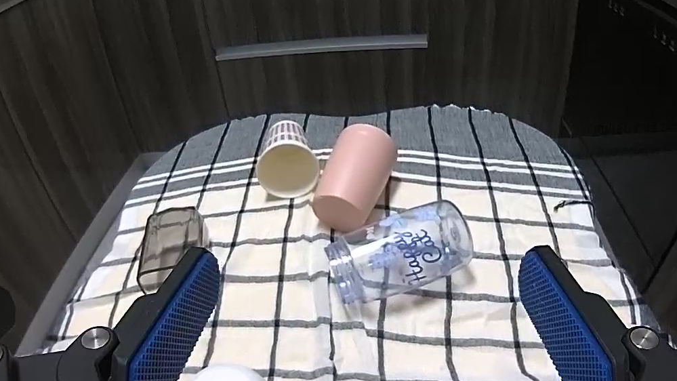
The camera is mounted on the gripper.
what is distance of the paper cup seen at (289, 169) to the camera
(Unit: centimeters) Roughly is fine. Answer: 48 centimetres
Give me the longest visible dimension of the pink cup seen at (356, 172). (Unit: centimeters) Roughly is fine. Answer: 12 centimetres
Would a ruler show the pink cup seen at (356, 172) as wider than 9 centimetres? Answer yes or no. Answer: No
